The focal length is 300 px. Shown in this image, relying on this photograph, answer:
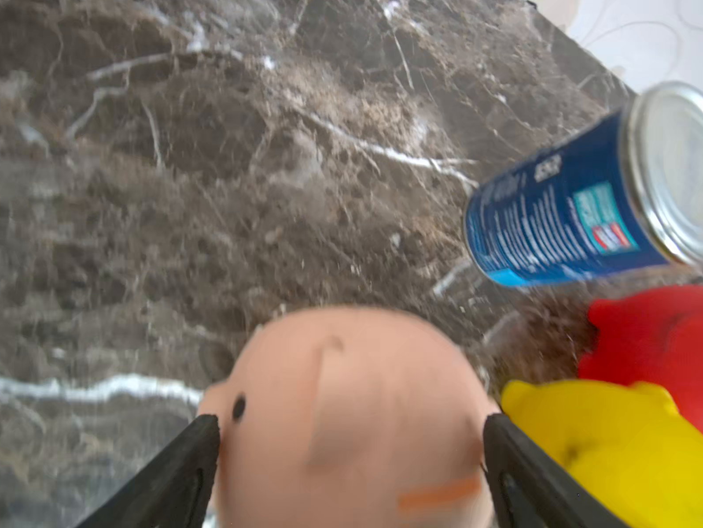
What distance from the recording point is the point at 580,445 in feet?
0.50

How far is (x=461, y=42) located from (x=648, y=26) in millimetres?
231

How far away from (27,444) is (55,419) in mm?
13

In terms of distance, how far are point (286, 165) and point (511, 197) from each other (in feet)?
0.47

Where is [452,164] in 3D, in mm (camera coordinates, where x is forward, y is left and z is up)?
(234, -80, 74)

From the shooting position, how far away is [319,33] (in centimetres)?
21.2

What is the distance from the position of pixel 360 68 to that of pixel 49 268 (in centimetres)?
22.1

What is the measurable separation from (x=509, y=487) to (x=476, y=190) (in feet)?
0.62

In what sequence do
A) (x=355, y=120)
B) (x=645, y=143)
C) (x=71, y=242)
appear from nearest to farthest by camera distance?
(x=645, y=143) → (x=71, y=242) → (x=355, y=120)

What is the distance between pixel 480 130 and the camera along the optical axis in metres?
0.25

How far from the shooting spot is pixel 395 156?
8.60 inches

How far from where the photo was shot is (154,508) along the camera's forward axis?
64 millimetres

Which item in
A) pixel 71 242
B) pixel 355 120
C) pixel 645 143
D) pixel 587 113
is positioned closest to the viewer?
pixel 645 143

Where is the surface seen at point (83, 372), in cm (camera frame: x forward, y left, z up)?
(14.4, 13.1, -5.0)

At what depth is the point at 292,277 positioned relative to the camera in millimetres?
182

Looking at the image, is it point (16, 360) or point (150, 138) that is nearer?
point (16, 360)

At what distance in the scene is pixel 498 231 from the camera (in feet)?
0.65

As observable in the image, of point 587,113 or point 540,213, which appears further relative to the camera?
point 587,113

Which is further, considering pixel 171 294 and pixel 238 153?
pixel 238 153

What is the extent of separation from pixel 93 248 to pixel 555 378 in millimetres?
324

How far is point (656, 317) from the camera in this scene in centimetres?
20.4

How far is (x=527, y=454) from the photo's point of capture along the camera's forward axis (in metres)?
0.08

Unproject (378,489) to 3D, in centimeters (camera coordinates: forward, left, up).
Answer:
(8.4, -0.8, -6.0)
